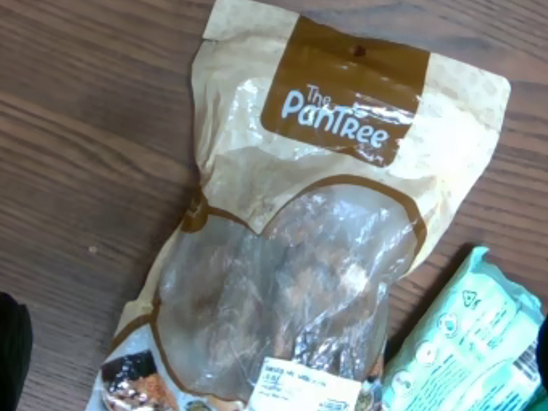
Considering the location of the teal packet at column 460, row 376, what displacement along the camera's left/right, up/down and forward/back would the white barcode label at column 521, row 363 need to reach it? [millimeters] Positive means left and up and forward. Return JSON. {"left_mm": 33, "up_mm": -6, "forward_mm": -2}
In this image, would the bag at column 348, row 123 be right or left of the teal packet at column 460, row 376? Return JSON. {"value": "left"}
Down or up: in the picture, where is the bag at column 348, row 123 compared with the teal packet at column 460, row 376? Return JSON. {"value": "up"}
